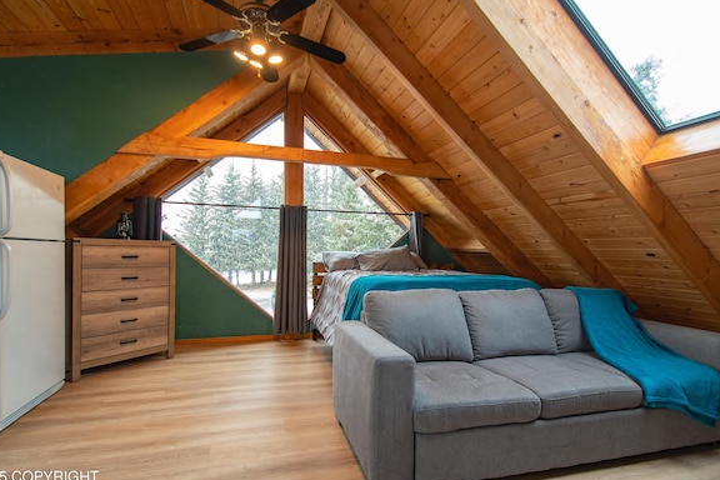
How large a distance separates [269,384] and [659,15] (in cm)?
315

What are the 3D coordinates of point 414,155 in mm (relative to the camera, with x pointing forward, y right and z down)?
(3539, 521, -810)

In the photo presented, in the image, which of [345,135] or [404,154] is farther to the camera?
[345,135]

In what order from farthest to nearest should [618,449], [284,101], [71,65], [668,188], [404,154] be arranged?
[284,101], [404,154], [71,65], [668,188], [618,449]

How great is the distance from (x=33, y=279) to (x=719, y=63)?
12.7 ft

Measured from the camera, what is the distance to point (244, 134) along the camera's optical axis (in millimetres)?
4104

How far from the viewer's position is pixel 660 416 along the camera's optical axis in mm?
1787

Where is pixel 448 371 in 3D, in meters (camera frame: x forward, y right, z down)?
(1.91, 0.45, 0.67)

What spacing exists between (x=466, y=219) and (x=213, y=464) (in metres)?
2.94

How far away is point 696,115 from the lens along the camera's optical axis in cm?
191

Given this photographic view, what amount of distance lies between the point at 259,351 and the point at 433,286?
5.94 feet

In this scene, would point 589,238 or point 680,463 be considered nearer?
point 680,463

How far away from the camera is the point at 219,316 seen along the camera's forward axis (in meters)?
3.95

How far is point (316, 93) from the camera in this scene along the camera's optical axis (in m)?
4.18

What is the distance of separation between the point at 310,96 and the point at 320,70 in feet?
3.19

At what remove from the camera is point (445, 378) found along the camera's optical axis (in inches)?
71.3

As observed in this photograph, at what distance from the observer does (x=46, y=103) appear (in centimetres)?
262

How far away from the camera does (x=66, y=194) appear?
2.69 metres

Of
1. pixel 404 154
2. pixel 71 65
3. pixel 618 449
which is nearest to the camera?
pixel 618 449

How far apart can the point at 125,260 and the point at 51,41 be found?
1659mm

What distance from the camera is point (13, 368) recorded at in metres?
2.08

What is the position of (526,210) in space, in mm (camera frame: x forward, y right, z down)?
(2916, 1315, -233)

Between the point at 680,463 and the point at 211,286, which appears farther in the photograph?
the point at 211,286
